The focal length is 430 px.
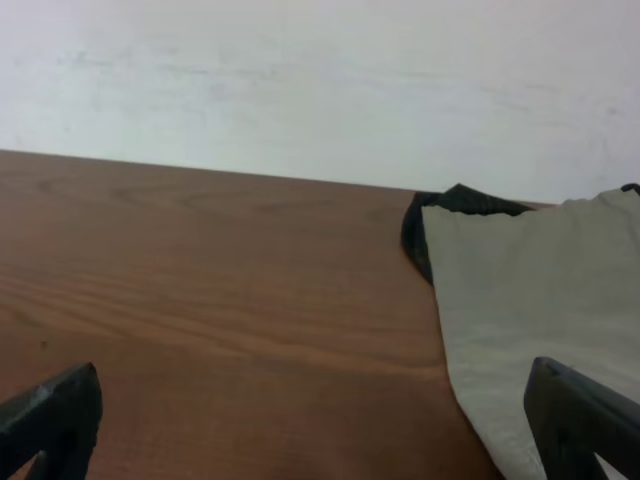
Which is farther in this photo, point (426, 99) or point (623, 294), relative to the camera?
point (426, 99)

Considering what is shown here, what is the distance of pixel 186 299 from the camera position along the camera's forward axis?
1.238 feet

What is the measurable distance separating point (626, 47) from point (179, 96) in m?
0.541

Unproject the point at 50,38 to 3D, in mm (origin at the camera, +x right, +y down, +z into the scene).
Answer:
(-363, -272, 567)

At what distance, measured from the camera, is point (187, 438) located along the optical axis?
265 millimetres

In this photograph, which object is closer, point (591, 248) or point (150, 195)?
point (591, 248)

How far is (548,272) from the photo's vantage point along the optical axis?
408mm

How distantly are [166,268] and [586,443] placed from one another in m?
0.392

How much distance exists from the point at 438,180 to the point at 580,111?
18.3 cm

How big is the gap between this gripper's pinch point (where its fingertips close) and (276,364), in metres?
0.234

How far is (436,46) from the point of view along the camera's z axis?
509mm

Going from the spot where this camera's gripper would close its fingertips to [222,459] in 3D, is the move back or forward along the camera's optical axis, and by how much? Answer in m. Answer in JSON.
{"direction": "forward", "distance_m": 0.159}

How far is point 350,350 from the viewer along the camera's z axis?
0.335 m

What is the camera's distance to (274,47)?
53.4 centimetres

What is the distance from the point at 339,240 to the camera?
47.6 centimetres

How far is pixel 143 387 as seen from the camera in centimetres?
29.5

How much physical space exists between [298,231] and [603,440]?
1.399 feet

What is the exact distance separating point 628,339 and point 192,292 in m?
0.354

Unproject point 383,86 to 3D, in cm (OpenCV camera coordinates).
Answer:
(7.8, -19.1, 53.8)

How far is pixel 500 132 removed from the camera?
1.788 ft

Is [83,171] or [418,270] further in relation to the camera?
[83,171]

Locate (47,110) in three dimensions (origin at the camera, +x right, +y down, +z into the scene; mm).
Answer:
(-399, -190, 618)

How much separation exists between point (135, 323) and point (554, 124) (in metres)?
0.518

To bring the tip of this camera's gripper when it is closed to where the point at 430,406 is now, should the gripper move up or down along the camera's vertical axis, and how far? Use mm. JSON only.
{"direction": "down", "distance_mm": 78}

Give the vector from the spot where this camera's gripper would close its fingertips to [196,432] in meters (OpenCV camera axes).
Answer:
(-0.075, 0.086, 0.173)

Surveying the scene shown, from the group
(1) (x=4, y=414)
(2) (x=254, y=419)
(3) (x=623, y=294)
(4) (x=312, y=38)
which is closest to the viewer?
(1) (x=4, y=414)

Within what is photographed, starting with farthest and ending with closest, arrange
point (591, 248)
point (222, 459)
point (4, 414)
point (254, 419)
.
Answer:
point (591, 248) > point (254, 419) > point (222, 459) > point (4, 414)
